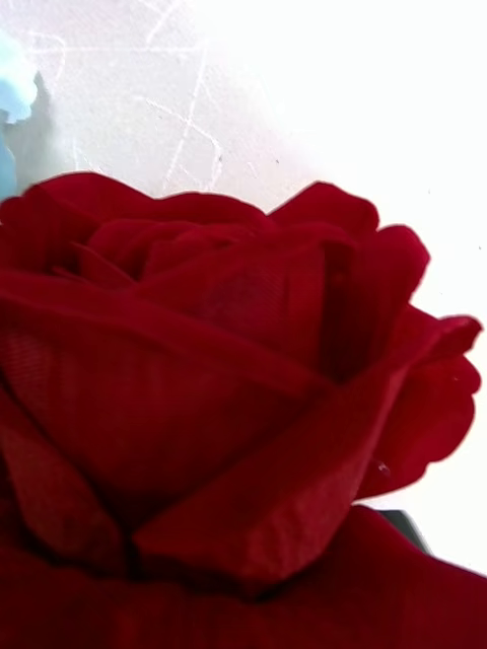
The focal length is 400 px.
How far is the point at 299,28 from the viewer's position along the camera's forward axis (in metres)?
0.10

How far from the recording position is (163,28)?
0.313 ft

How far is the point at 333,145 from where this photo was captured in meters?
0.10

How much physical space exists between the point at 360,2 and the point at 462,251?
0.230ft

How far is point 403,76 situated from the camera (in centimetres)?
10.4

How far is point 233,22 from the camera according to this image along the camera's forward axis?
98 millimetres

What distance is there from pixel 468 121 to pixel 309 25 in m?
0.05

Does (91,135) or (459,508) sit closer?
(91,135)

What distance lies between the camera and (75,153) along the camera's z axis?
0.10 metres

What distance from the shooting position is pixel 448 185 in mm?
108

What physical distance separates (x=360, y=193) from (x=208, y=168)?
40 mm

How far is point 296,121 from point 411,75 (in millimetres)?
34

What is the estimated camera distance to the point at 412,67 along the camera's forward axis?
0.341 ft

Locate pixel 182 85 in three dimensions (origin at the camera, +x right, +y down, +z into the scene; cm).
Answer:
(-1.4, -5.9, 9.7)

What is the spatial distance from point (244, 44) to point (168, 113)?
0.084 ft

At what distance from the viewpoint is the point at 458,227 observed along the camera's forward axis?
0.358 feet

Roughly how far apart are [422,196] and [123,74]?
8.2cm

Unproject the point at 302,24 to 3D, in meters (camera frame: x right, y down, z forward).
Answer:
(0.016, -0.076, 0.100)

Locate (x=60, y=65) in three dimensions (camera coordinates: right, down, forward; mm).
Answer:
(-42, -62, 93)
